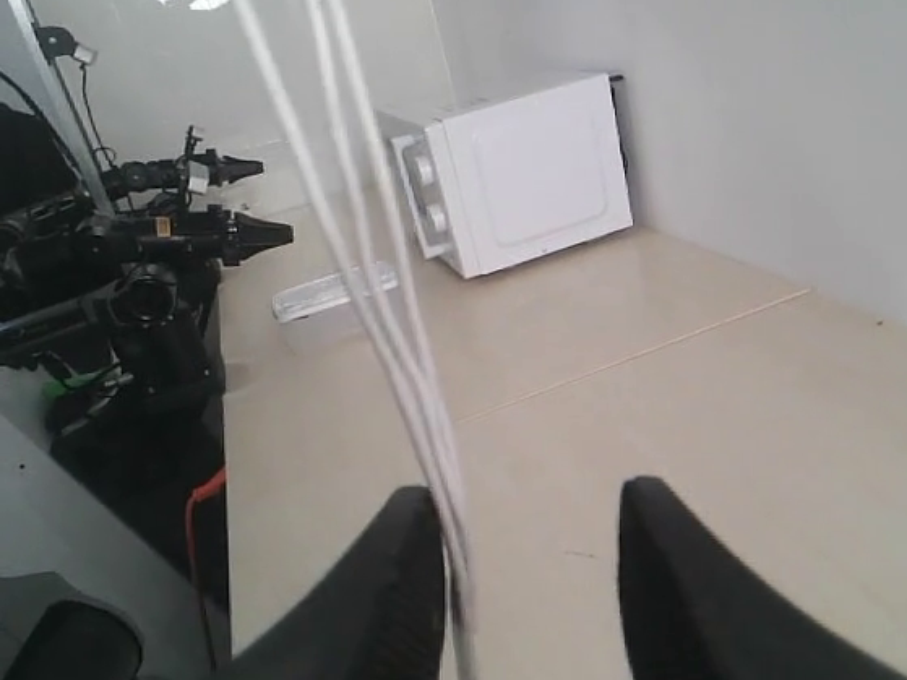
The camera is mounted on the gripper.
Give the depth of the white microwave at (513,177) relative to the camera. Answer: 117.1 cm
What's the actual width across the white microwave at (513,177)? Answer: 24.1 cm
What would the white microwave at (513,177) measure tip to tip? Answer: 34.6 cm
